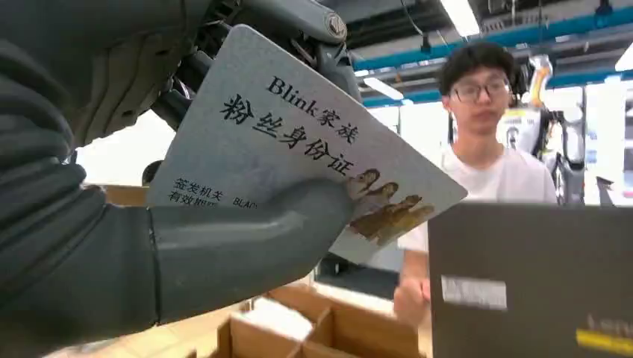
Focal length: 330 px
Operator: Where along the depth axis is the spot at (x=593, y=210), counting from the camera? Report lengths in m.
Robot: 0.305 meters
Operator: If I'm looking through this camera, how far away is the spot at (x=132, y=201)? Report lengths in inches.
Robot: 44.5 inches
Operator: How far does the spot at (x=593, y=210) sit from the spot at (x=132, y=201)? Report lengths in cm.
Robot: 122.7 centimeters
